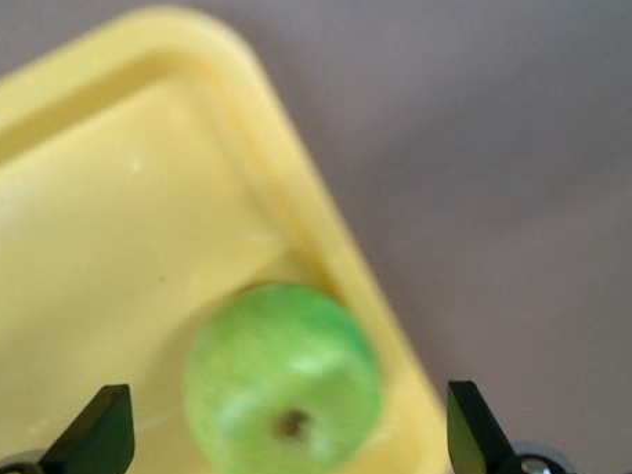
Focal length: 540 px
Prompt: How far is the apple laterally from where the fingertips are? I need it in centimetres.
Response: left: 0.4 cm

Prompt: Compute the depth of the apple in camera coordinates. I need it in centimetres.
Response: around 19.2 cm

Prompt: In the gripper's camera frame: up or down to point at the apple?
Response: down

